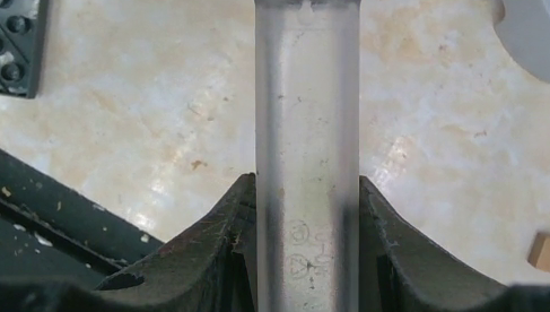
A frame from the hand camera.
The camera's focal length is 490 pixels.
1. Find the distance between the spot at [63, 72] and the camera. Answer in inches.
13.7
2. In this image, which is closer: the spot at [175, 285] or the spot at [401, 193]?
spot at [175, 285]
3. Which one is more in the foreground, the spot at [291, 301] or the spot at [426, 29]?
spot at [291, 301]
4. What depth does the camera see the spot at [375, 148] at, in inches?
13.7
